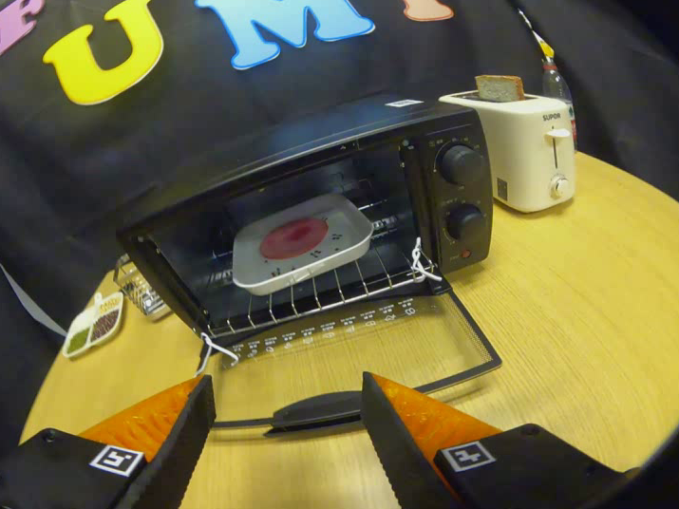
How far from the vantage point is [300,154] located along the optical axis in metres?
0.23

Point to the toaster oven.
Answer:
(330, 211)

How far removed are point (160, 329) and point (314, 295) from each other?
248 millimetres

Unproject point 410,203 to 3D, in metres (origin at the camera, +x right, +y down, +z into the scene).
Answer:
(0.065, -0.052, 0.274)

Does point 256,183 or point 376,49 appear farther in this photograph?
point 376,49

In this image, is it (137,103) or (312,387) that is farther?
(137,103)

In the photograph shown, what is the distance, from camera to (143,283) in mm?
389

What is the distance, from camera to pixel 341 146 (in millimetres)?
232

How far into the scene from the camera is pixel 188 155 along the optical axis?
0.63m

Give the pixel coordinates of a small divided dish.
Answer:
[95, 324]

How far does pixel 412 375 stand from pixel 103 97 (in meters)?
0.86

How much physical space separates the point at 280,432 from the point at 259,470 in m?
0.05

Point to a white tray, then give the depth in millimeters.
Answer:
(302, 242), 325 millimeters

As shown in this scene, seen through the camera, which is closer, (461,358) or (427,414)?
(427,414)

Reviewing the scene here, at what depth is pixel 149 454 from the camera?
0.06m

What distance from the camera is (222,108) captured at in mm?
589

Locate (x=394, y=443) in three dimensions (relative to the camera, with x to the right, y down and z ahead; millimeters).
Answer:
(23, 78, 93)

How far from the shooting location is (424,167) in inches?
9.64

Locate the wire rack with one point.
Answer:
(330,288)

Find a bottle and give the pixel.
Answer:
[557, 80]

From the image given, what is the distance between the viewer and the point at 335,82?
23.87 inches

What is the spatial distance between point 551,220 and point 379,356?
31.5 centimetres

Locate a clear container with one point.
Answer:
[141,288]
